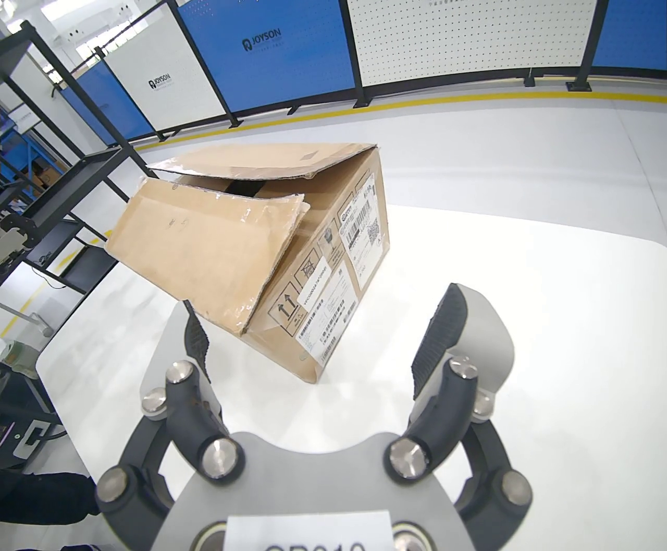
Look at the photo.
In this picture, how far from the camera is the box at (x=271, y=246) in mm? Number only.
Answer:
201
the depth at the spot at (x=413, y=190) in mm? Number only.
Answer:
1333
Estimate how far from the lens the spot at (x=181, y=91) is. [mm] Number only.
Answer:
2703
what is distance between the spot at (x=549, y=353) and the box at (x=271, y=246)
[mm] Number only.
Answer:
299
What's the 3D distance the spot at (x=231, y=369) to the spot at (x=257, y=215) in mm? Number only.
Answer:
235
